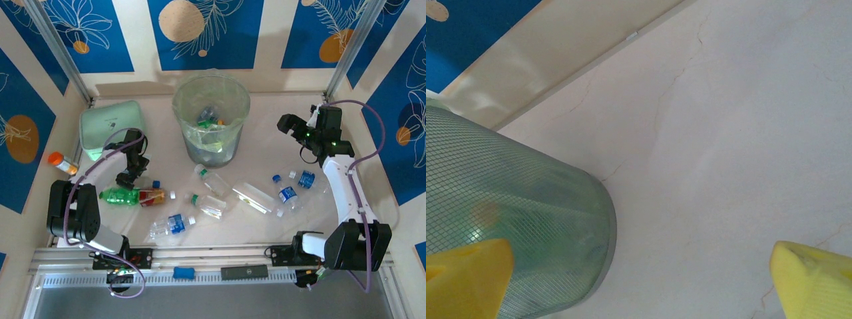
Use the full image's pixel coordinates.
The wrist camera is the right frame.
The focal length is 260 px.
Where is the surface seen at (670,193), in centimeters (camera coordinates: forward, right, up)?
(34.1, 4.3, -4.4)

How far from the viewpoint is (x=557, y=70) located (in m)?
0.54

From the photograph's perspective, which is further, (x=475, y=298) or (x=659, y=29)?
(x=659, y=29)

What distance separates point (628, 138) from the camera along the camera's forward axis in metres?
0.40

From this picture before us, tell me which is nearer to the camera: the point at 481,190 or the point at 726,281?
the point at 481,190

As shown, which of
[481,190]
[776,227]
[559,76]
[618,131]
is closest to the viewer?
[481,190]

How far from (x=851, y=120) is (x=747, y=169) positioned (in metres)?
0.11

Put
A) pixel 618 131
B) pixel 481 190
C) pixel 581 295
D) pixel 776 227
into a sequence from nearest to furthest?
pixel 481 190, pixel 776 227, pixel 581 295, pixel 618 131

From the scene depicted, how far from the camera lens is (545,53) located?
50.1cm

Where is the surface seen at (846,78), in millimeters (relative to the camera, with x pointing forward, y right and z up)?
(270, 218, 85)

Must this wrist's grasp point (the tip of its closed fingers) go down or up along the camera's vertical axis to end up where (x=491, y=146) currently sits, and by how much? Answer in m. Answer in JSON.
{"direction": "up", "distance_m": 0.046}

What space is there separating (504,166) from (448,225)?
0.243 ft

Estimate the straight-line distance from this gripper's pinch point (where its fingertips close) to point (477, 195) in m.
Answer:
0.18

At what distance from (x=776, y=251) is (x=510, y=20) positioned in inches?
19.89

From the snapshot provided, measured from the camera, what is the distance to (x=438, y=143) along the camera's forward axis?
0.652 ft

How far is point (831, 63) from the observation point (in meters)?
0.28

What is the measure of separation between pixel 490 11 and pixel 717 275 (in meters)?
0.50

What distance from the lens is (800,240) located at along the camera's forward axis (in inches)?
9.94

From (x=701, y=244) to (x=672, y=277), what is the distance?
53 mm

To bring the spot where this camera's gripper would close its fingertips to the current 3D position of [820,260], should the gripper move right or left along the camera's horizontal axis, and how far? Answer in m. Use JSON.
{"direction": "right", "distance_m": 0.051}

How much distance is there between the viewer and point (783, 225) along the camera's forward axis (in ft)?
0.86

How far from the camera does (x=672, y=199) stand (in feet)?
1.10

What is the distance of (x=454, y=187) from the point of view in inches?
7.75

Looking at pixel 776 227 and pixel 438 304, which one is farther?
pixel 776 227

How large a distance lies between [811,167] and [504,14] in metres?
0.49

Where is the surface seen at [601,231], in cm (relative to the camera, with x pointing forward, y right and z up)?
(34.5, -4.7, -9.5)

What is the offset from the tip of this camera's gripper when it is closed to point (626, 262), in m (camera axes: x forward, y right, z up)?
(0.253, -0.017, -0.104)
